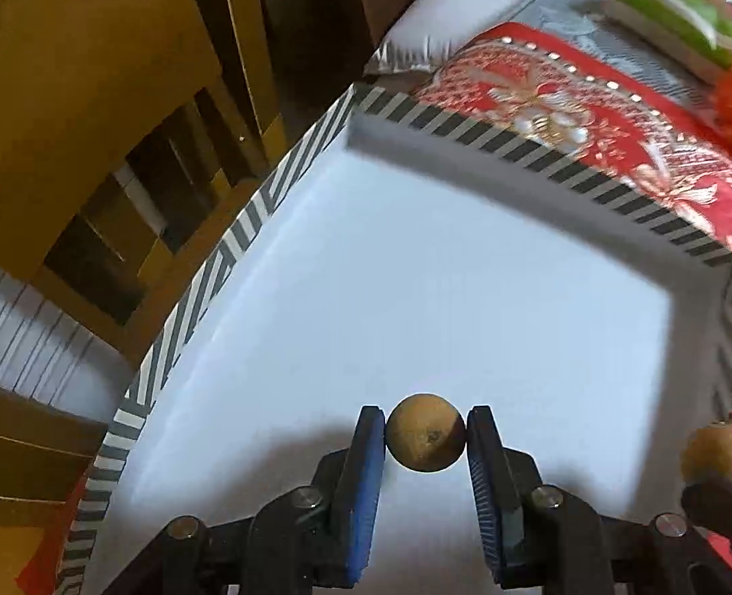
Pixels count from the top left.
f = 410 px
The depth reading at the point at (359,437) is 103 mm.
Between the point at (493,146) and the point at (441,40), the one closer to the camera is the point at (493,146).
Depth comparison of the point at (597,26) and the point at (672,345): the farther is the point at (597,26).
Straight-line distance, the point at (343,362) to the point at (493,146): 125 mm.
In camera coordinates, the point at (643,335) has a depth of 167 mm.
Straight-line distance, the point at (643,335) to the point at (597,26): 358 mm.
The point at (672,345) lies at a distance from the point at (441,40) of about 599 mm.
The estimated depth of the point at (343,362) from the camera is 170 mm.
